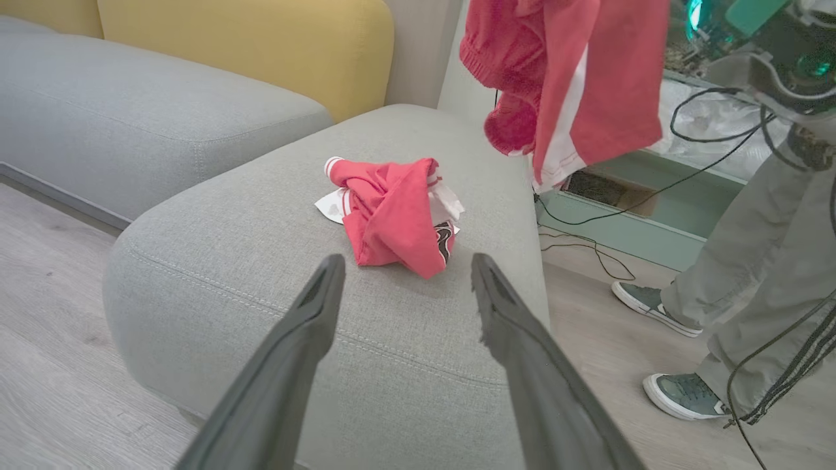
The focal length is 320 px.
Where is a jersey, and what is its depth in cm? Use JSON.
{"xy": [390, 215], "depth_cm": 30.8}
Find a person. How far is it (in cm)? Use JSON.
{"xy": [752, 260], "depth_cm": 71.0}
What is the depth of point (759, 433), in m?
0.679
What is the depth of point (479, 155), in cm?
81.6
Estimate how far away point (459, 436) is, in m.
0.316
